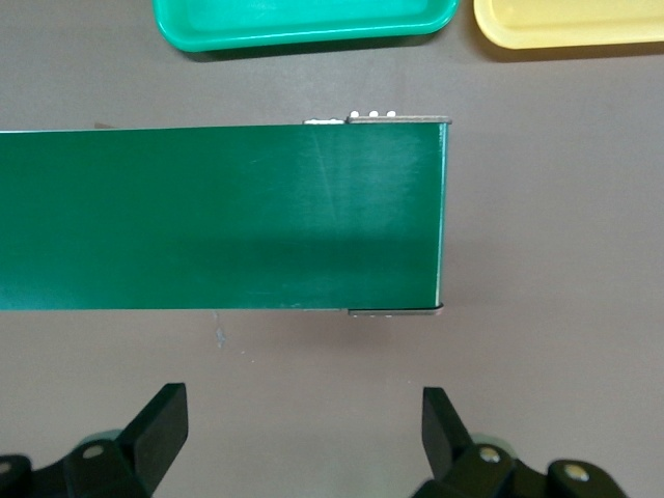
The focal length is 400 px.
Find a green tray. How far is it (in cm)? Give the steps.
Location: (194, 25)
Edge pixels: (158, 25), (443, 25)
Span in the image = 443 − 158 = 285 px
True span ≈ 23.7 cm
Depth = focal length × true span / span in the image = 400 × 23.7 / 285 = 33.3 cm
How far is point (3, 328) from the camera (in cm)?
42.7
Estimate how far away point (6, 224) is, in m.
0.33
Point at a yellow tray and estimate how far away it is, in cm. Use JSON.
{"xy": [513, 23], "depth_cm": 34.5}
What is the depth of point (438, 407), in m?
0.13
